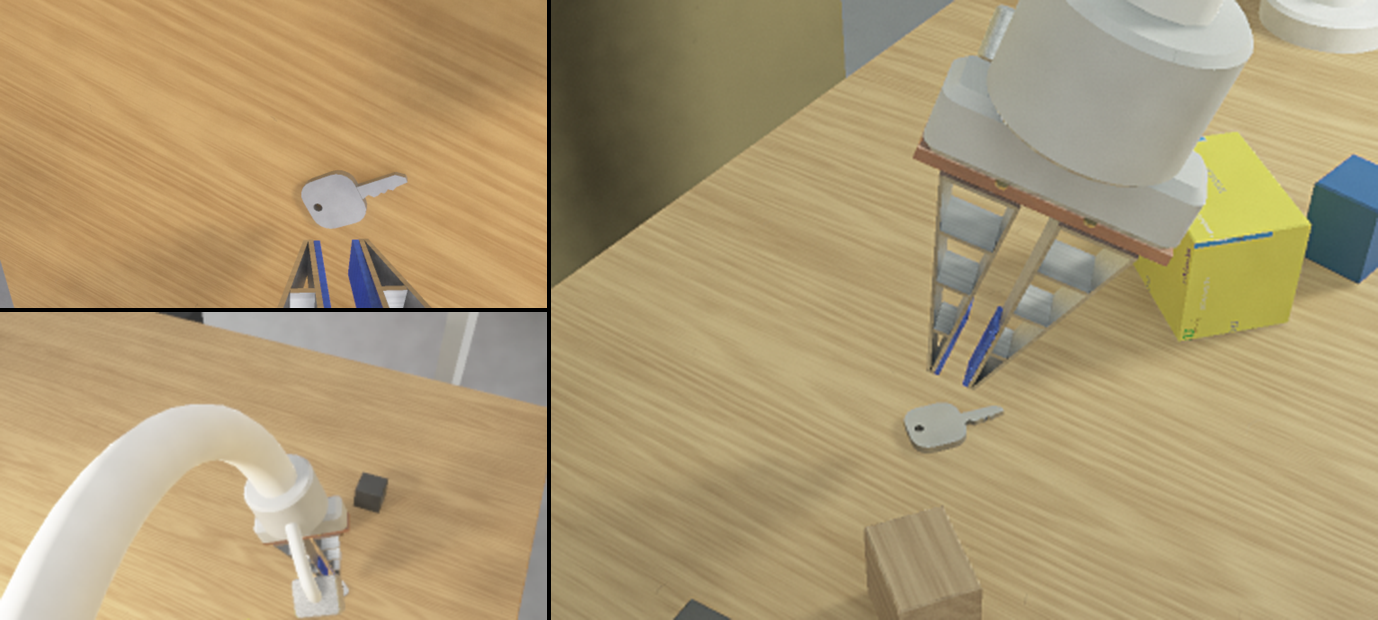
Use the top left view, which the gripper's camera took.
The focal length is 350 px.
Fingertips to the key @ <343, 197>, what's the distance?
33 millimeters
